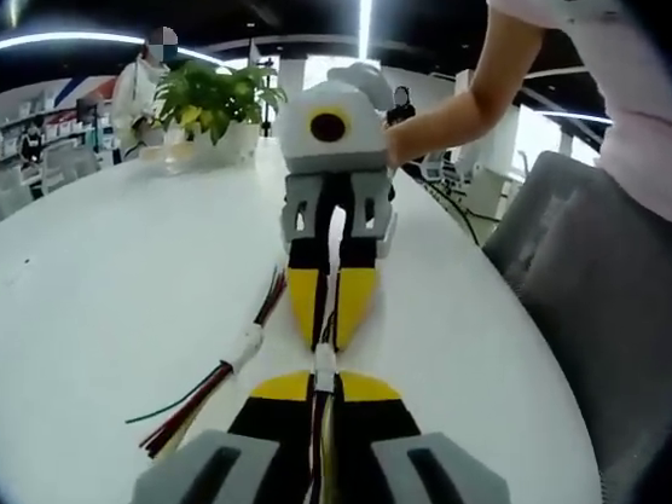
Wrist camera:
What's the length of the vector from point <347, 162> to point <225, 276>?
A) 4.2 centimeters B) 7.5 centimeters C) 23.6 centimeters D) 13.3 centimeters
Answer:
D) 13.3 centimeters
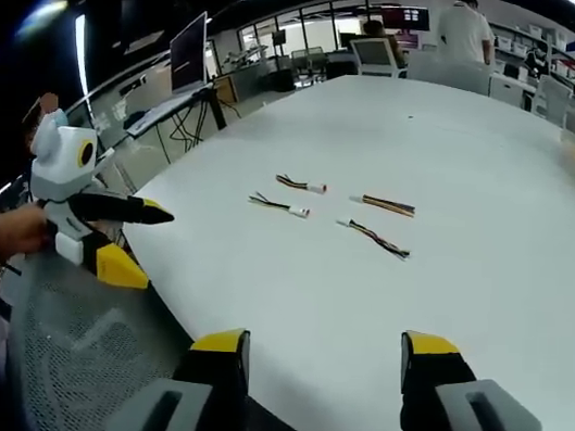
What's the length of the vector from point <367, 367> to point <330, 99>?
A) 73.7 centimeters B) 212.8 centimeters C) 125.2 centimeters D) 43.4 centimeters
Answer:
A) 73.7 centimeters
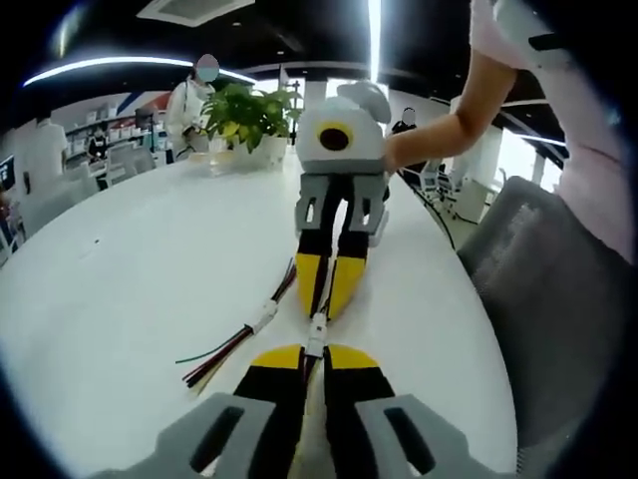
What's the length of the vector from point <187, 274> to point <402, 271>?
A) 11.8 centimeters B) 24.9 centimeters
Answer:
B) 24.9 centimeters
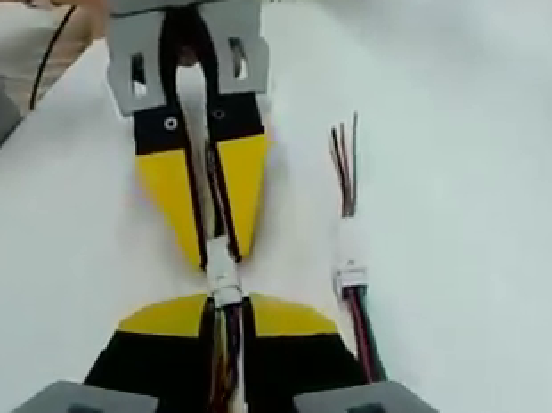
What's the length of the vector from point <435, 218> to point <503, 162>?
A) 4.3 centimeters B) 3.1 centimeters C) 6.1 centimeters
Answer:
C) 6.1 centimeters
